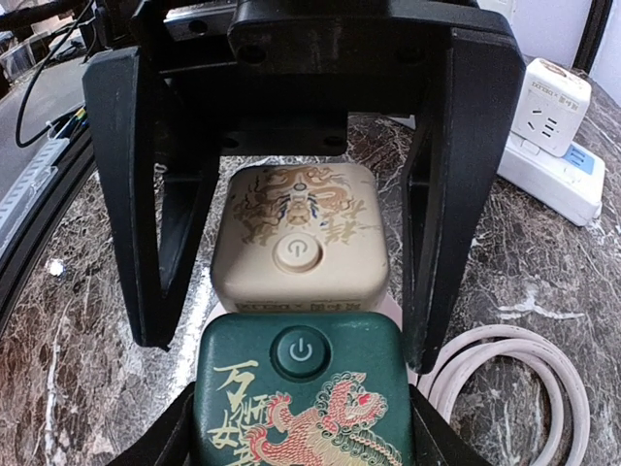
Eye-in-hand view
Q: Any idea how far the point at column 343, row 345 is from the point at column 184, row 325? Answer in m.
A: Somewhere around 0.129 metres.
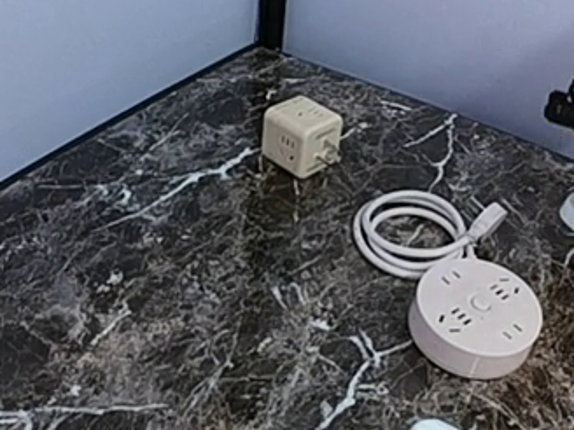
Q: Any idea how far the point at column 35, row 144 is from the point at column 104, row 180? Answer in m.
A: Somewhere around 0.104 metres.
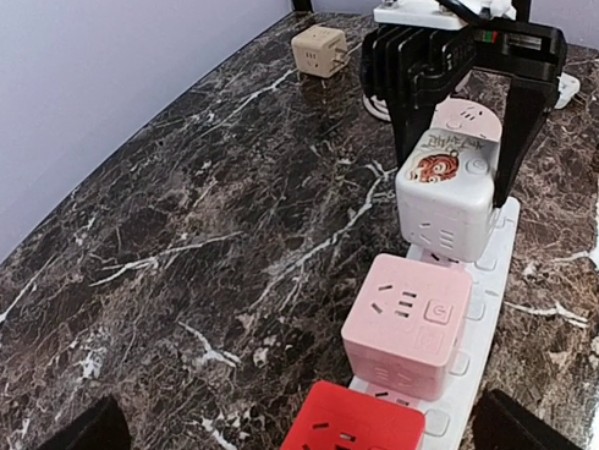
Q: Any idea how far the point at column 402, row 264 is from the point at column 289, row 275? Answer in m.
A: Somewhere around 0.140 metres.
